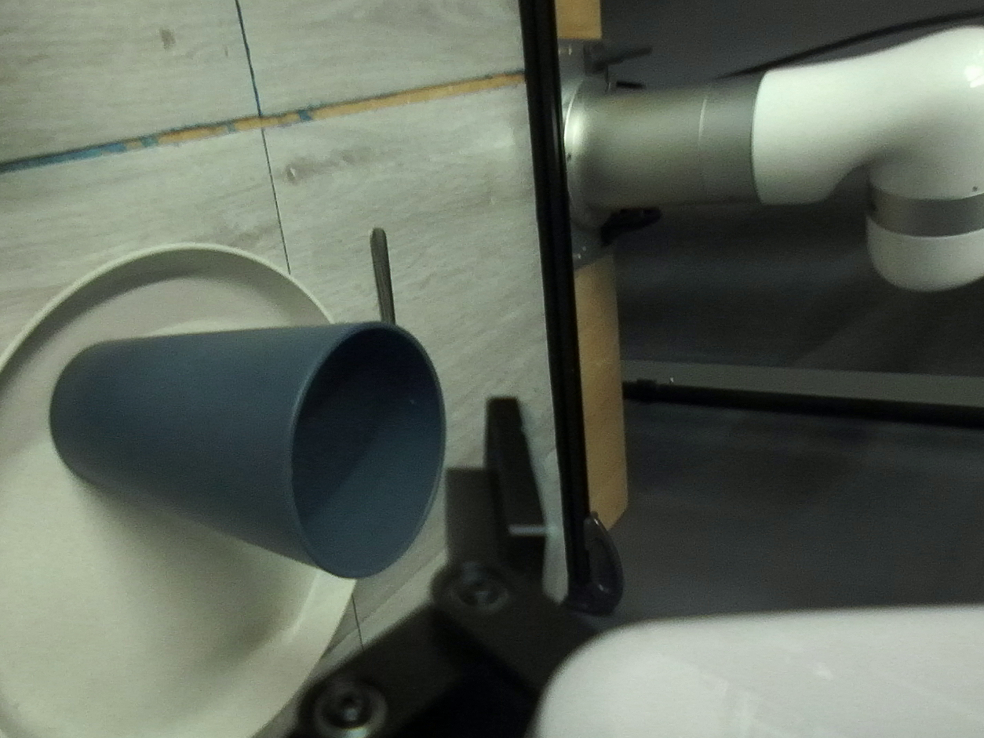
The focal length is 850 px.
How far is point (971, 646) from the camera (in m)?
0.081
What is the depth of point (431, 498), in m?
0.323
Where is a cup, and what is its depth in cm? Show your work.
Position in the image: (205, 433)
Edge pixels: (212, 527), (287, 327)
Size in the image = √((287 − 212)² + (527 − 327)²) = 214 px
Physical size ≈ 7.5 cm
Distance from the camera = focal length × physical size / size in the image = 850 × 7.5 / 214 = 29.8 cm
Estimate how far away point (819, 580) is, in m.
0.770
